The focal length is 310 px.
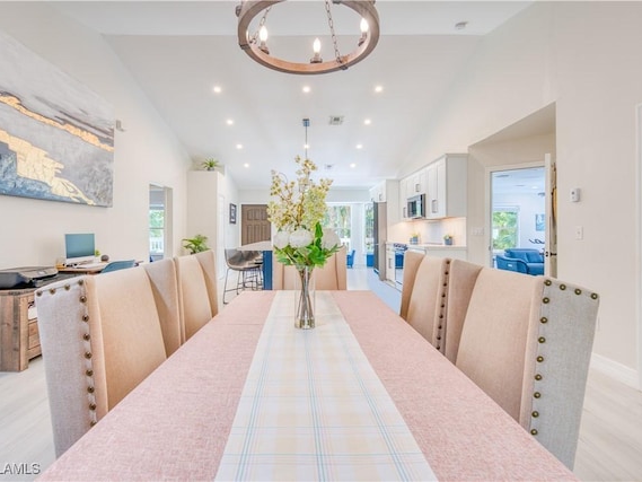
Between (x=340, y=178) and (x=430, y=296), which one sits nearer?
(x=430, y=296)

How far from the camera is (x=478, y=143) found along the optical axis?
423 cm

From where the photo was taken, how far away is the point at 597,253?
8.33 feet

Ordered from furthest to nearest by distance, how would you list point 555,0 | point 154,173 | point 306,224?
point 154,173 > point 555,0 > point 306,224

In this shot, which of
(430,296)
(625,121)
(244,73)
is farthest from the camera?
(244,73)

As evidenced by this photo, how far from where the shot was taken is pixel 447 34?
383 cm

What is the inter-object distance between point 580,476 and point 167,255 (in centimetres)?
627

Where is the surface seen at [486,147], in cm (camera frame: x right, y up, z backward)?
(233, 131, -432)

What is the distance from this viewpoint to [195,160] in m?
7.07

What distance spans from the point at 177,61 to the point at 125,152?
58.7 inches

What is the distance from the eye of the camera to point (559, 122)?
2.89 metres

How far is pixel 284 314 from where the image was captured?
5.19ft

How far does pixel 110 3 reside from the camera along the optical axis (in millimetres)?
3122

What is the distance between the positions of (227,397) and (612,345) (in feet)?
9.96

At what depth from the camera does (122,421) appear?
69cm

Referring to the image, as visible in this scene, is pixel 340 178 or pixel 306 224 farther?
pixel 340 178

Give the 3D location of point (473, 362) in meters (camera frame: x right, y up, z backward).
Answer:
(0.59, -0.47, -1.19)

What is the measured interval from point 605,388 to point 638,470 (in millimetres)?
911

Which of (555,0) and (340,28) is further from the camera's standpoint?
(340,28)

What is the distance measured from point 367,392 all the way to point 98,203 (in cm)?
423

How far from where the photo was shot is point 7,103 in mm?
2650

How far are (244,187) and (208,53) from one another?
17.9ft

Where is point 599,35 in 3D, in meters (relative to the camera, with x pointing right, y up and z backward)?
(2.22, 1.63, -2.44)
